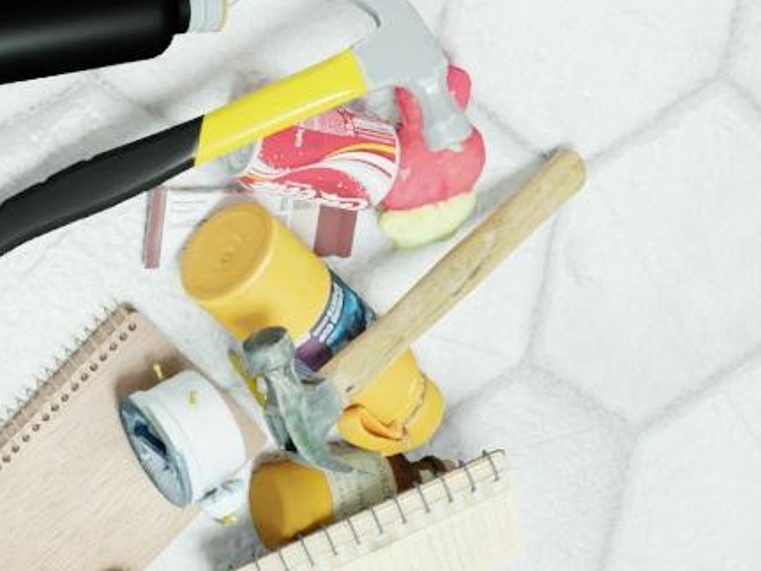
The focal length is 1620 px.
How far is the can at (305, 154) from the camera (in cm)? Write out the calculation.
Edges: (232, 155), (392, 188)
Physical size parallel to the image plane ~ 10.5 cm
Apparent size = sqrt((392 - 232)**2 + (188 - 155)**2) = 163 px
Depth = focal length * physical size / apparent size = 1620 * 10.5 / 163 = 104.4 cm
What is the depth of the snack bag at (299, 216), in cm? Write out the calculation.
Edges: (144, 228), (356, 228)
Physical size parallel to the image plane ~ 14.3 cm
Apparent size = 356 - 144 = 212 px
Depth = focal length * physical size / apparent size = 1620 * 14.3 / 212 = 109.3 cm
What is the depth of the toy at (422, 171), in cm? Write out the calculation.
Edges: (448, 66), (424, 245)
Physical size parallel to the image plane ~ 12.3 cm
Apparent size = sqrt((448 - 424)**2 + (245 - 66)**2) = 181 px
Depth = focal length * physical size / apparent size = 1620 * 12.3 / 181 = 110.1 cm
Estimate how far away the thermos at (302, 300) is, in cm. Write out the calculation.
Edges: (198, 226), (429, 439)
Physical size parallel to the image plane ~ 21.5 cm
Apparent size = sqrt((429 - 198)**2 + (439 - 226)**2) = 314 px
Depth = focal length * physical size / apparent size = 1620 * 21.5 / 314 = 110.9 cm
